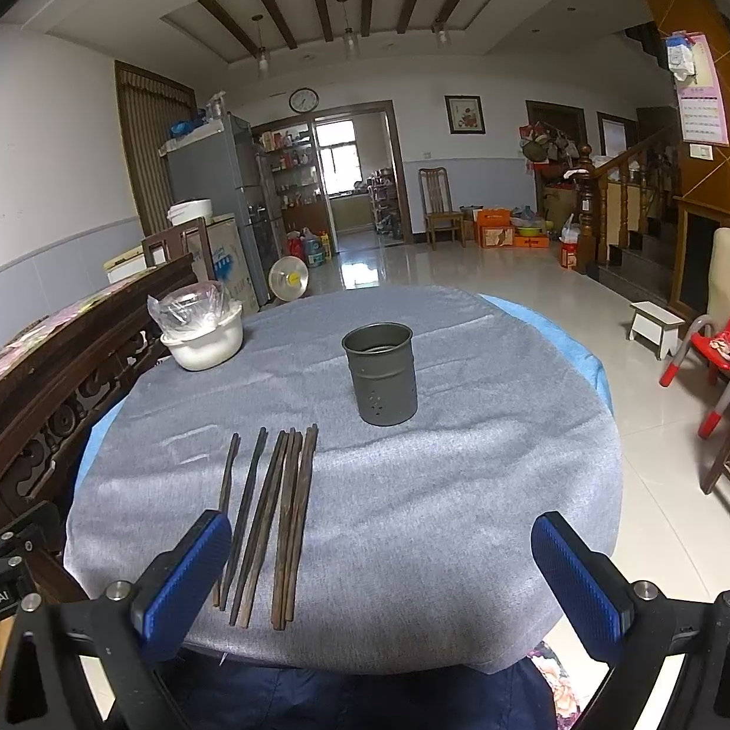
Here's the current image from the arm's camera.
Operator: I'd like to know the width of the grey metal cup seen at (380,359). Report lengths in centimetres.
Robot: 6.9 cm or so.
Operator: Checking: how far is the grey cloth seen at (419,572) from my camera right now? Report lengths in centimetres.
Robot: That's 26.4 cm.
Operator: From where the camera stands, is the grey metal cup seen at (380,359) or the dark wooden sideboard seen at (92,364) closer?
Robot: Looks like the grey metal cup.
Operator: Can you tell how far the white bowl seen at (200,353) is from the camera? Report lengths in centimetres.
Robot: About 61.6 cm from the camera.
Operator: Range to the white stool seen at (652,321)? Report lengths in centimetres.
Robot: About 141.4 cm from the camera.
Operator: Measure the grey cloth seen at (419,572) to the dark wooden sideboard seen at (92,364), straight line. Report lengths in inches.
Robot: ~27.5 in
